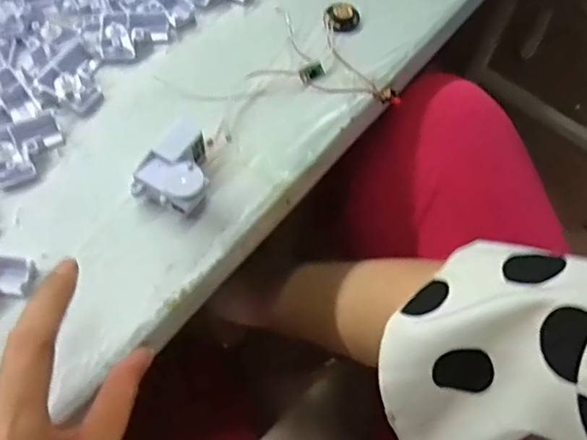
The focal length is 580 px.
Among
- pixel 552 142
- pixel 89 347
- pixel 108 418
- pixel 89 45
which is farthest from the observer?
pixel 552 142

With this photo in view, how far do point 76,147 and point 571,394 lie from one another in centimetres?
30.1

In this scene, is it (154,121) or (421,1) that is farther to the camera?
(421,1)

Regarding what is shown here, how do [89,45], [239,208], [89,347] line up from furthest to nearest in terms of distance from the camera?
[89,45], [239,208], [89,347]

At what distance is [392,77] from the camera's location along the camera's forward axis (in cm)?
40.0

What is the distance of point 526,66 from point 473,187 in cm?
110.7

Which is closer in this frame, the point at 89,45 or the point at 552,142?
the point at 89,45

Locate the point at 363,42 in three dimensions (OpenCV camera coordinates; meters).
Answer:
(0.050, -0.127, 0.416)

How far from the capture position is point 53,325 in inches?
9.61

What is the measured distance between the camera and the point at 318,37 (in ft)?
1.351

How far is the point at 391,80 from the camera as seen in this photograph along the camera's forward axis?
39.9 cm

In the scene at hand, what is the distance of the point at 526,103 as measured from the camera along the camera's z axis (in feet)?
3.824

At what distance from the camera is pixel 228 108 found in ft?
1.252

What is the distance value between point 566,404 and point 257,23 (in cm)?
31.4

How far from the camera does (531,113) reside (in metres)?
1.180

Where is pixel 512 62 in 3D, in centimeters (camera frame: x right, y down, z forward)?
(52.6, -37.8, 140.3)

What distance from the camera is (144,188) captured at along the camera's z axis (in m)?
0.334

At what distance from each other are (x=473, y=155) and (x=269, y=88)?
0.158m

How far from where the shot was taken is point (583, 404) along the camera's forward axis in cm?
24.5

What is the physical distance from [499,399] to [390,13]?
0.933ft

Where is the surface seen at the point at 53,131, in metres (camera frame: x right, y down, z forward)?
(-0.147, -0.054, 0.356)

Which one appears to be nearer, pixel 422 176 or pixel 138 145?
pixel 138 145

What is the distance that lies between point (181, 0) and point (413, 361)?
0.295 metres
